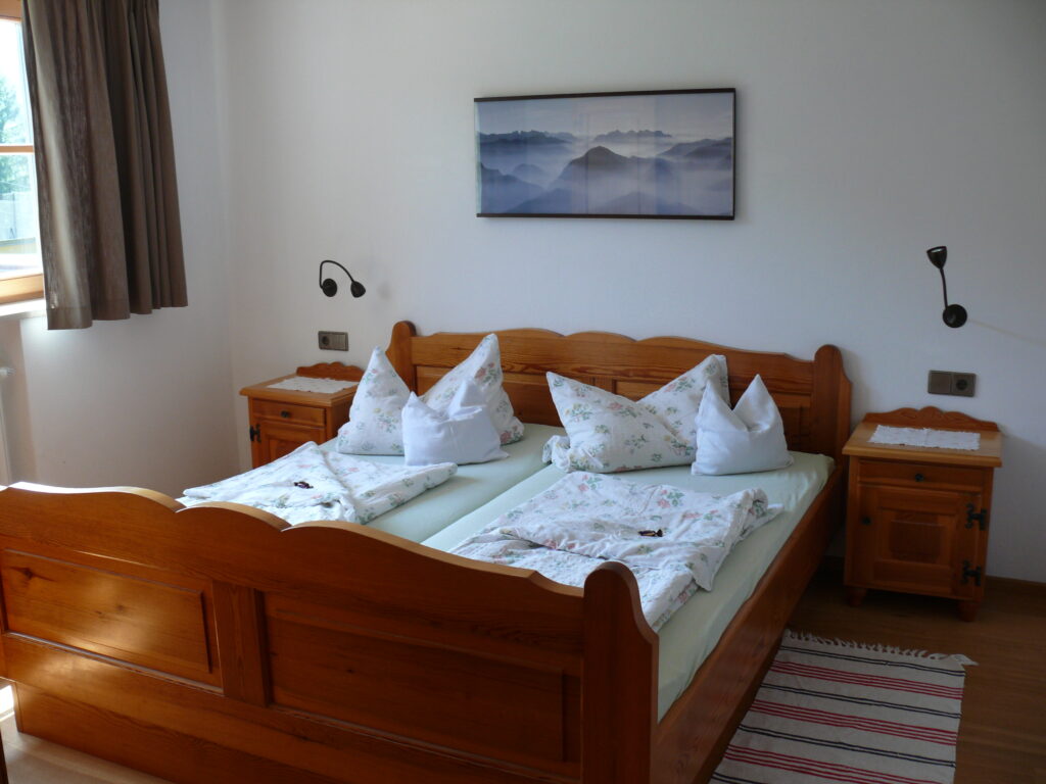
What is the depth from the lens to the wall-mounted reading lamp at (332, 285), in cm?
453.0
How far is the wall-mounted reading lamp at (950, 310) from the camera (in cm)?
344.4
